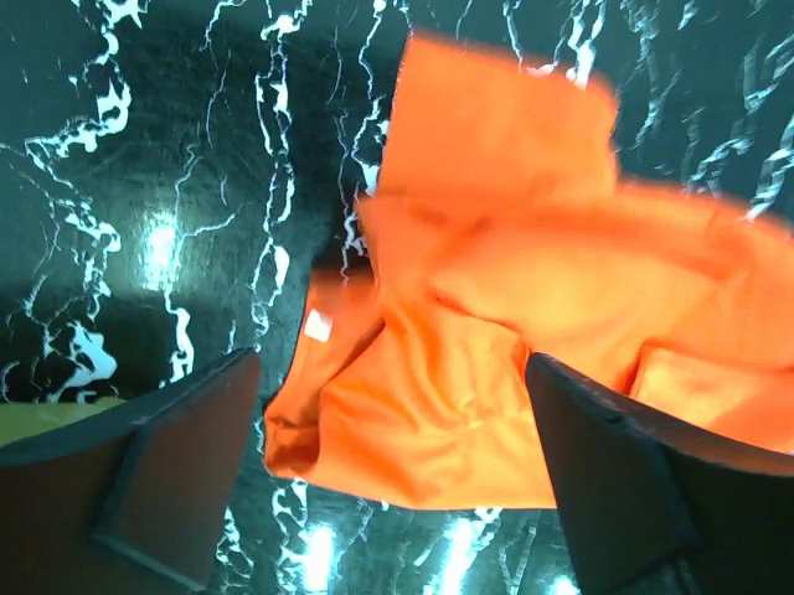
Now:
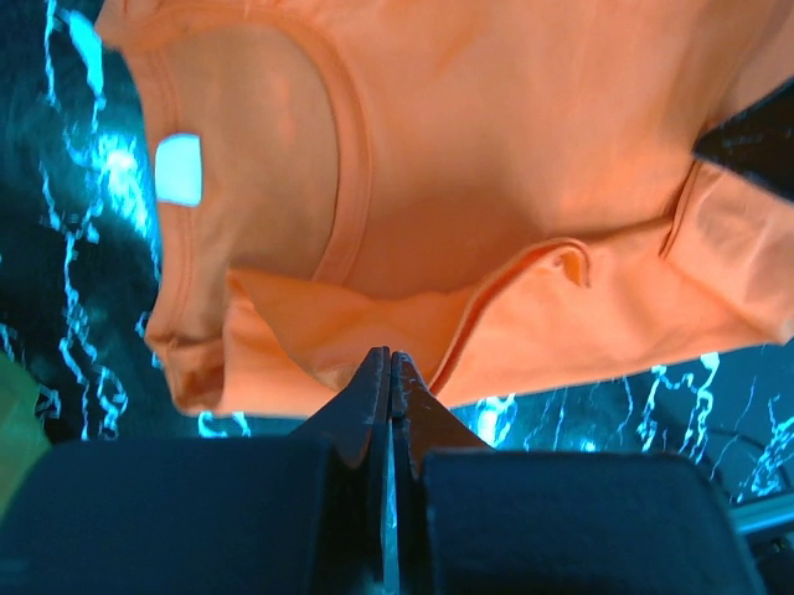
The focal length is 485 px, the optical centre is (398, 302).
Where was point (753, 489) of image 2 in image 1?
out of view
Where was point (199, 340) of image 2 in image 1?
[295, 425]
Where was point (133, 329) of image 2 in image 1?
[257, 410]
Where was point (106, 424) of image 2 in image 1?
hidden
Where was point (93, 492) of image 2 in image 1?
on the gripper
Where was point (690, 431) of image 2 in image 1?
hidden
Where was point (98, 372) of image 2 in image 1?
hidden
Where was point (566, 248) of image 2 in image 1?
hidden
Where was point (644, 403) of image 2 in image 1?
hidden
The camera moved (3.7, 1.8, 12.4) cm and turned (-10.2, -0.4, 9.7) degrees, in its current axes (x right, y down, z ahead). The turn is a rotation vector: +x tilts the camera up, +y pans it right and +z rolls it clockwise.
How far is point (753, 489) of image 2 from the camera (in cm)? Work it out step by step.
In image 1: out of view, so can't triangulate
Estimated depth ≈ 45.0 cm
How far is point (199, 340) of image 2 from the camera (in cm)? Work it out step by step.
In image 1: (295, 425)
Lens distortion: small
Corrected for the turn = (295, 425) rotated by (10.2, 0.4, -9.7) degrees = (316, 351)
Shift in x = 316 - 199 = 117 px
Pixels from centre = 316 - 398 = -82 px
Depth = (focal length × move right - pixels from centre × move ahead) / shift = (485 × 3.7 - (-82) × 12.4) / 117 = (1794.5 - (-1016.8)) / 117 = 2811.3 / 117 = 24.0 cm
